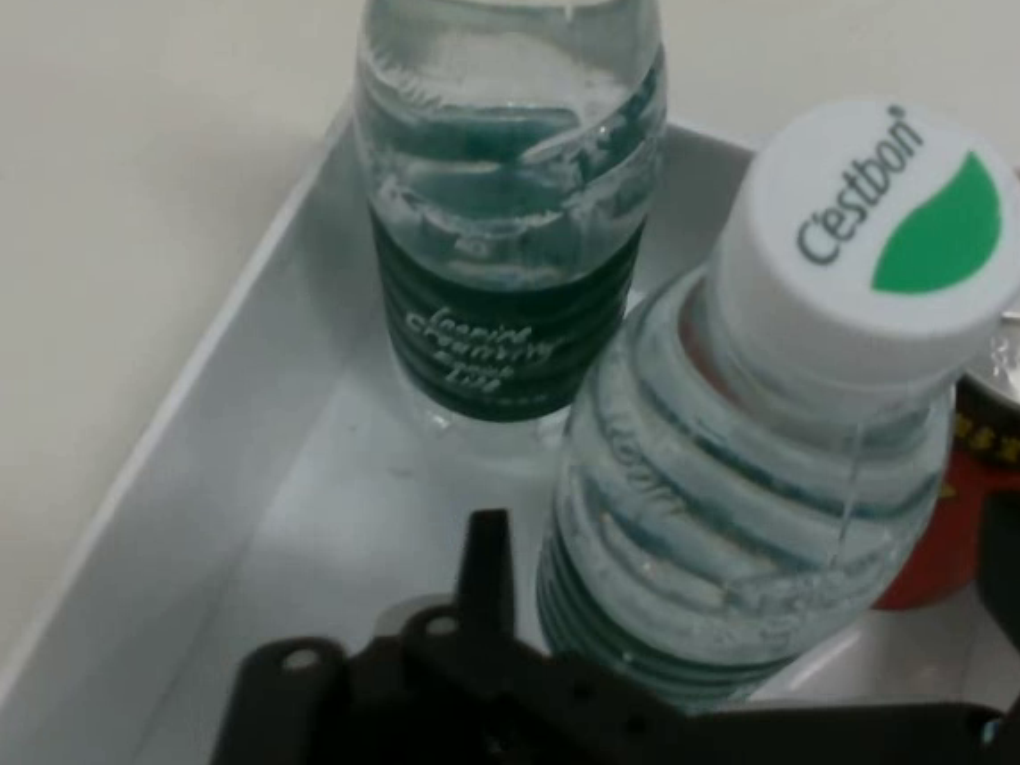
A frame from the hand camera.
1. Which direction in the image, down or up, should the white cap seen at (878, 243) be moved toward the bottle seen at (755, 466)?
Down.
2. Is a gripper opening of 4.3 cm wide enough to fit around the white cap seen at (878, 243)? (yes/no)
Yes.
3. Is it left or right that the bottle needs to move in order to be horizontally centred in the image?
Left.
